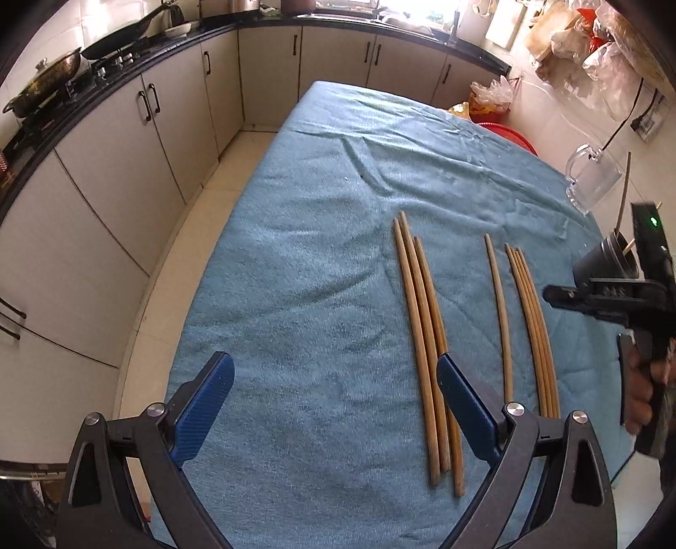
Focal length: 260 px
### Can you tell how far the surface at x=239, y=205 is from the camera? Report lengths in cm. A rough figure will do.
about 23 cm

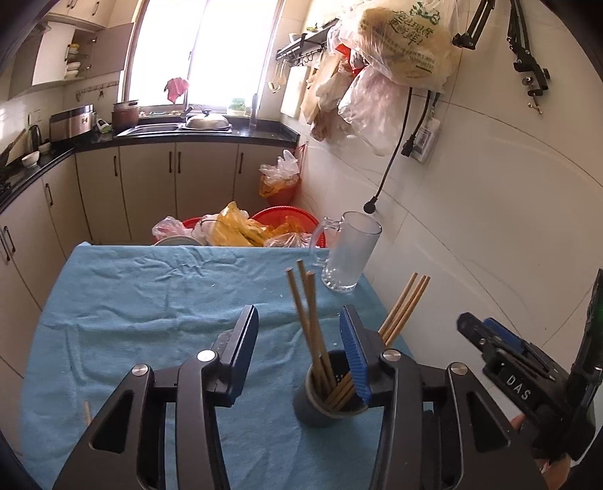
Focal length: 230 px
### Can you tell how far the surface at x=290, y=328 is from the camera? Report lengths in cm. A rough figure will do.
about 37 cm

